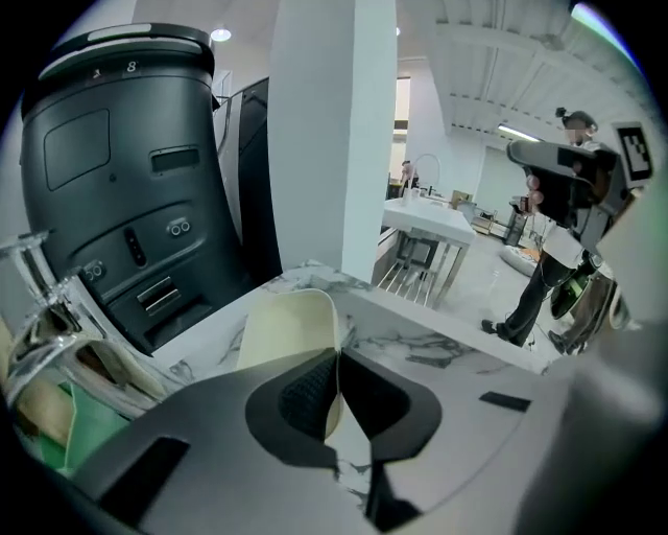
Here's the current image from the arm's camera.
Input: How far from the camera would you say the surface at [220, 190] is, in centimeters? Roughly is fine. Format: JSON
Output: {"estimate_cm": 37}
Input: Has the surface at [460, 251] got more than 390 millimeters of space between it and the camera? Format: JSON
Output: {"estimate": true}
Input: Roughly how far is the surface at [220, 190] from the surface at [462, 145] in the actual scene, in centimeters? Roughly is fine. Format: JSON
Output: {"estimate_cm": 552}
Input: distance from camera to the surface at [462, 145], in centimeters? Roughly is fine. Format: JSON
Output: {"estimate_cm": 292}
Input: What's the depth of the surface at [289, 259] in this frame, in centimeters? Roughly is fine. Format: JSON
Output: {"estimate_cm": 46}
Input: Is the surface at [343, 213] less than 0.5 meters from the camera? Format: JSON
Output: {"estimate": true}
